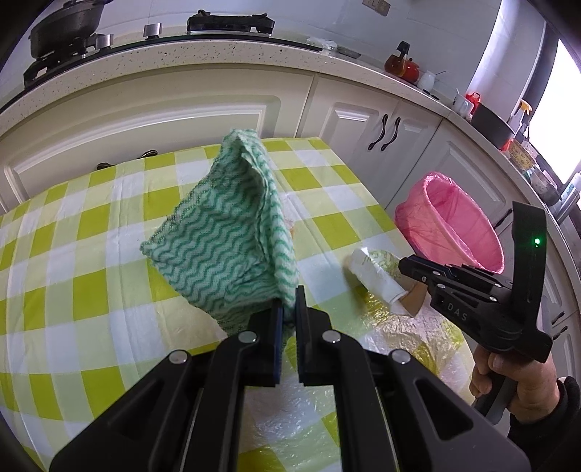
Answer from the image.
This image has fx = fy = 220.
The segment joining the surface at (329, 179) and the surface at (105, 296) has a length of 38.3 centimetres.
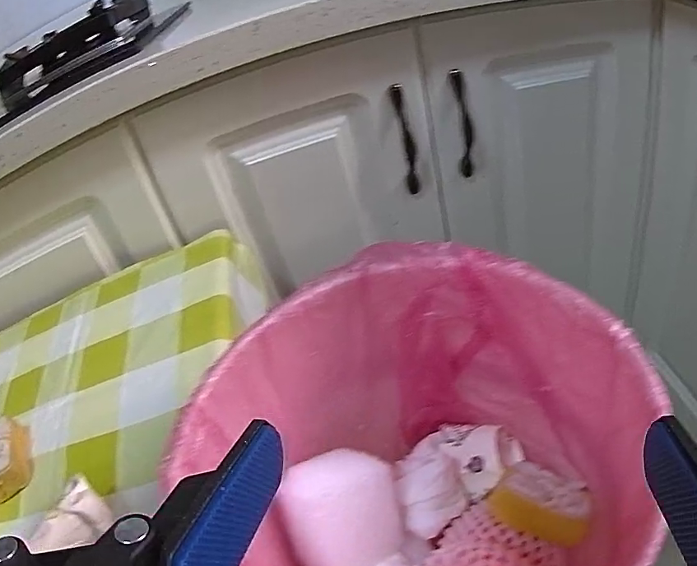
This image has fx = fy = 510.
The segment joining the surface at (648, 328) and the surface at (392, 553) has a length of 64.7 centimetres.
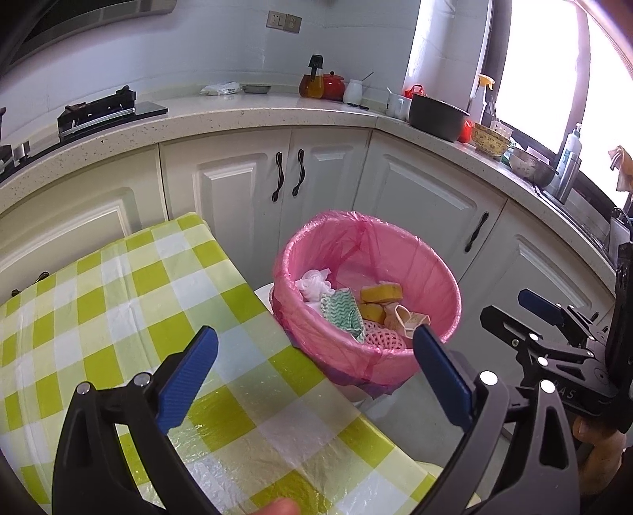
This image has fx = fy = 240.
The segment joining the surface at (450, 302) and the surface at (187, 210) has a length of 49.2 centimetres.
